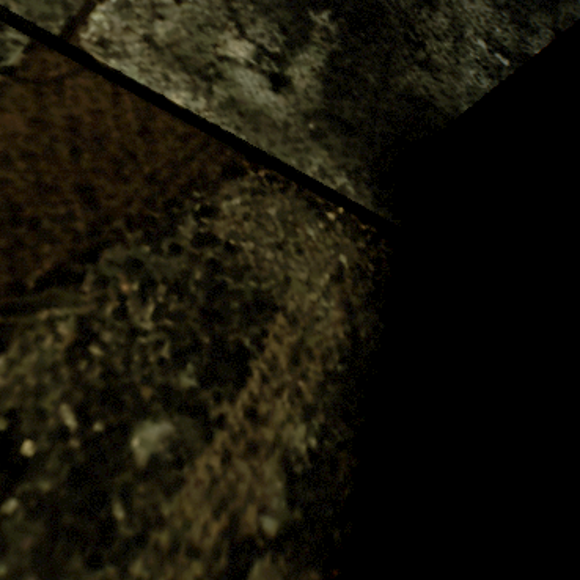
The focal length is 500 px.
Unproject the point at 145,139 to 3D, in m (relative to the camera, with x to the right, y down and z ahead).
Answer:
(-0.62, -0.64, 2.03)

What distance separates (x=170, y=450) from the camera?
1658 millimetres

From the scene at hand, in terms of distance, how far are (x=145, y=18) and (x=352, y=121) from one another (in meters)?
1.20

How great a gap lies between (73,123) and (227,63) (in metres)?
0.92

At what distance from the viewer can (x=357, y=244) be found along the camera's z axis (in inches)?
95.6

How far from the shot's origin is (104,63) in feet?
6.76

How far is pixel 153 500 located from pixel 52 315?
0.68 metres

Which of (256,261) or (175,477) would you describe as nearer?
(175,477)

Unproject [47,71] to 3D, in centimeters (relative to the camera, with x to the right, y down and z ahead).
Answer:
(-100, -91, 190)

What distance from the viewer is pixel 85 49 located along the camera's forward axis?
2.03 m

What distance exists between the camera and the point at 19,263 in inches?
62.8

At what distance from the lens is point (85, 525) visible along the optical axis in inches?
57.4

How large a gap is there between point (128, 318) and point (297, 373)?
0.69m

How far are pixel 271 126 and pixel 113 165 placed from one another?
2.81 ft

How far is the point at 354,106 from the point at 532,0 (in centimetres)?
288

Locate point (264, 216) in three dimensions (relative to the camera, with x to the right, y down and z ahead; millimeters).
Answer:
(-119, -330, 2207)

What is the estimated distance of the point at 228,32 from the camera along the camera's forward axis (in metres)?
2.52

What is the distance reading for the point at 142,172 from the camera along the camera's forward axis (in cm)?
197

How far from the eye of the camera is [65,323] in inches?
63.4

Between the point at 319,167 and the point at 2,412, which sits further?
the point at 319,167

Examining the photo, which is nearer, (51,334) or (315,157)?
(51,334)

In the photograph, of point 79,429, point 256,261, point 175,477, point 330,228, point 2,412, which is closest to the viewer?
point 2,412

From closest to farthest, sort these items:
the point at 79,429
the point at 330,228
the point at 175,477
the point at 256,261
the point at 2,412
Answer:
the point at 2,412
the point at 79,429
the point at 175,477
the point at 256,261
the point at 330,228
